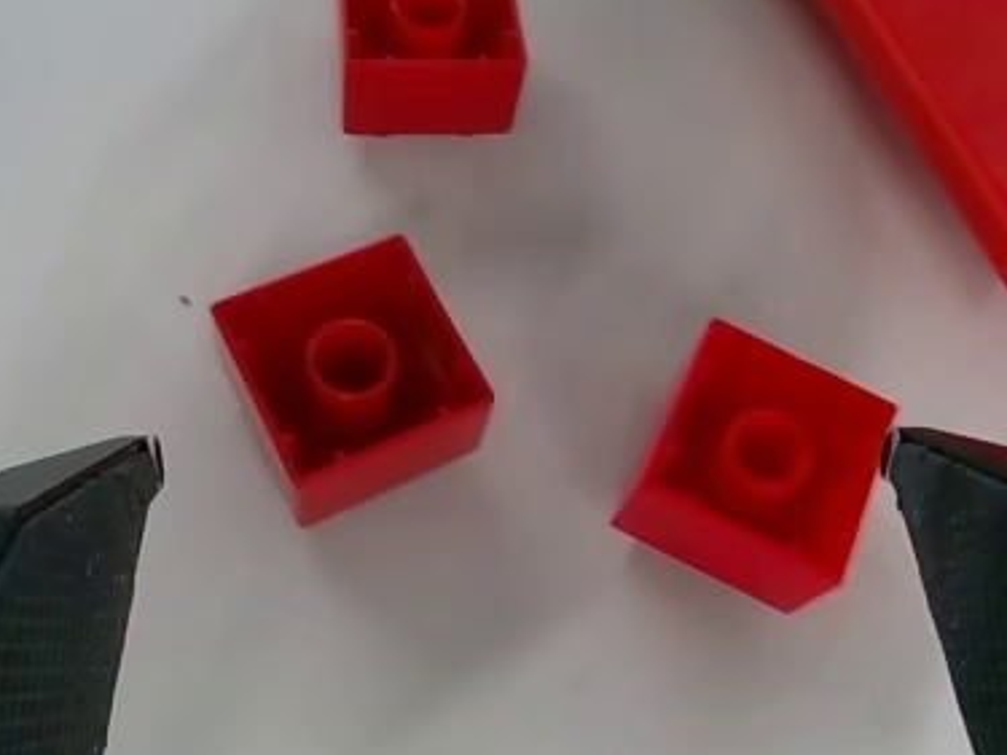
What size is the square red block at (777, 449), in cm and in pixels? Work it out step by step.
Real span ~ 3.4 cm
Endpoints: (716, 575), (816, 370)
Span in the image = sqrt((816 - 716)**2 + (575 - 370)**2) = 228 px
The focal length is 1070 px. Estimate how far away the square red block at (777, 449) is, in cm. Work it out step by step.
Depth = focal length * real span / span in the image = 1070 * 3.4 / 228 = 16.0 cm
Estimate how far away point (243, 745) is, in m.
0.145
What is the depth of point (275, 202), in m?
0.182
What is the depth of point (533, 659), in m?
0.154
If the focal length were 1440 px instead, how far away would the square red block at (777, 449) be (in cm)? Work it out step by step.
Depth = focal length * real span / span in the image = 1440 * 3.4 / 228 = 21.5 cm
